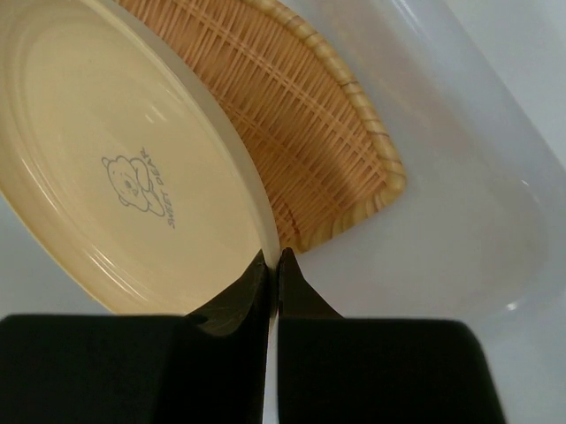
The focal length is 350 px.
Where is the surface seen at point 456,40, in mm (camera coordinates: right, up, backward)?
(104, 106, -215)

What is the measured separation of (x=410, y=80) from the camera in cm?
22.4

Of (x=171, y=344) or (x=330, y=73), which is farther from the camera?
(x=330, y=73)

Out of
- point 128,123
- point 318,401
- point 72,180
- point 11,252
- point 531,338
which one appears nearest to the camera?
point 318,401

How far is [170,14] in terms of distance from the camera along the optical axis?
221 mm

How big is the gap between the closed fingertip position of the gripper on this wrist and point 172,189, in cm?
6.0

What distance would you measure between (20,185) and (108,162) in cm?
7.0

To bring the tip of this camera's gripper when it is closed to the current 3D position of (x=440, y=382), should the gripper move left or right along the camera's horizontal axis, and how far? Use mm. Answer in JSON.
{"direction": "right", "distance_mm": 19}

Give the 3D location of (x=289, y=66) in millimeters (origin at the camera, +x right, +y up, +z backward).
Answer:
(-1, 87, -210)

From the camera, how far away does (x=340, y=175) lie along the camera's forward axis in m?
0.215

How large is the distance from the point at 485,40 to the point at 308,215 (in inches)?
6.13

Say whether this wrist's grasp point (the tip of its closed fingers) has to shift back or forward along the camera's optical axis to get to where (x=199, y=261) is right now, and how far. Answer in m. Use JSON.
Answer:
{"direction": "forward", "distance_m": 0.029}

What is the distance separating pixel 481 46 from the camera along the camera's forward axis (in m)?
0.214

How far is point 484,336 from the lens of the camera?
0.853 ft

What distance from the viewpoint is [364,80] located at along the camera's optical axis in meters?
0.229

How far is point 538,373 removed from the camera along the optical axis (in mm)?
259

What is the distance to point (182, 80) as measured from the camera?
0.119 m

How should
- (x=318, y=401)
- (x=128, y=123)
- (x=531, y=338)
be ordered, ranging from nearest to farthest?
(x=318, y=401) → (x=128, y=123) → (x=531, y=338)

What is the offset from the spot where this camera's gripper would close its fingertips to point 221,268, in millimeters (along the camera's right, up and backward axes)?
(-28, -10, -21)

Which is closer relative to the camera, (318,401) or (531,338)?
(318,401)

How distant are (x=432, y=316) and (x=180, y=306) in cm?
18.5

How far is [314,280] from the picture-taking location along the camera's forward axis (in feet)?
0.905

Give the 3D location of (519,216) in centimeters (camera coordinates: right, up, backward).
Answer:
(15.6, -0.5, -23.4)

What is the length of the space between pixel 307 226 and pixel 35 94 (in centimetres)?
16.5

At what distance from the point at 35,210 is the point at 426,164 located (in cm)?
25.0

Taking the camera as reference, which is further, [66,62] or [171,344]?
[66,62]

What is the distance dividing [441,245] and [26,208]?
0.271m
